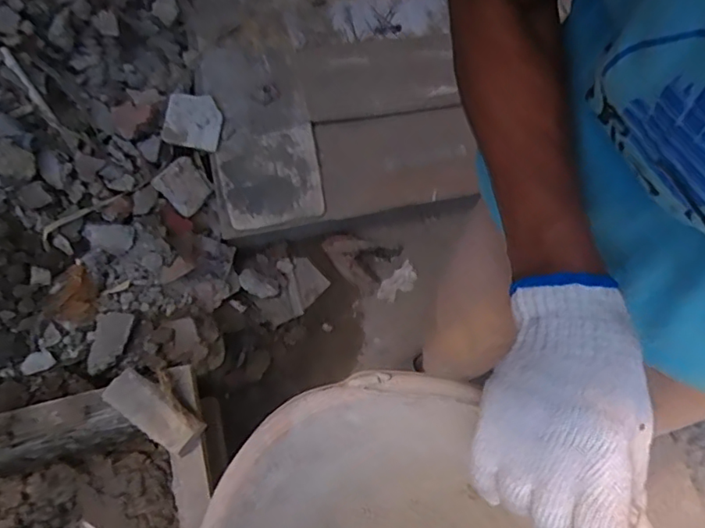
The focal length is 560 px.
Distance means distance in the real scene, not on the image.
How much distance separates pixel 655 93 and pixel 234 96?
107.9cm

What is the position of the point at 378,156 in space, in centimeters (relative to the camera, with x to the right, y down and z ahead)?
(5.3, -22.4, 117.4)

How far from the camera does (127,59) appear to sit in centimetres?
120.5

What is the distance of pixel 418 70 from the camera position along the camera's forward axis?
1.274 meters

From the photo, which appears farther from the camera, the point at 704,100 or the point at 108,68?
the point at 108,68

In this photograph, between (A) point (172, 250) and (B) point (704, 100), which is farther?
(A) point (172, 250)

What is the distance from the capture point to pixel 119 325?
94.8cm

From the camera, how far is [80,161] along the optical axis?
1.070 m

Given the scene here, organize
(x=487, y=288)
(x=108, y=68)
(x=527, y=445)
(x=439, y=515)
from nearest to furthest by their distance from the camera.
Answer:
(x=527, y=445) → (x=439, y=515) → (x=487, y=288) → (x=108, y=68)

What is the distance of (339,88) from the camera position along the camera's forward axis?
49.32 inches

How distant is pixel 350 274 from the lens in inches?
48.52

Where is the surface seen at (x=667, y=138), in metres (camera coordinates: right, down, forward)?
(0.143, -0.057, 0.258)

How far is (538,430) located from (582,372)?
0.133 feet

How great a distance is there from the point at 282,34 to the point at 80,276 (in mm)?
741

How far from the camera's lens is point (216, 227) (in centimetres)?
115.5

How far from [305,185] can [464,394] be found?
2.700 ft

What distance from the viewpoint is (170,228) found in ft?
3.490

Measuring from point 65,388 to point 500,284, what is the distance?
2.331 feet

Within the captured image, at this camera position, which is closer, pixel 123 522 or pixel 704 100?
pixel 704 100

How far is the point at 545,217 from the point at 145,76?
1.104 m

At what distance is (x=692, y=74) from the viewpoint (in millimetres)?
224

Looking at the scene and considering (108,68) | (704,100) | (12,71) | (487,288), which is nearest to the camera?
(704,100)

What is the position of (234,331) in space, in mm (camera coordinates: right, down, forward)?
(-234, 133, 1108)
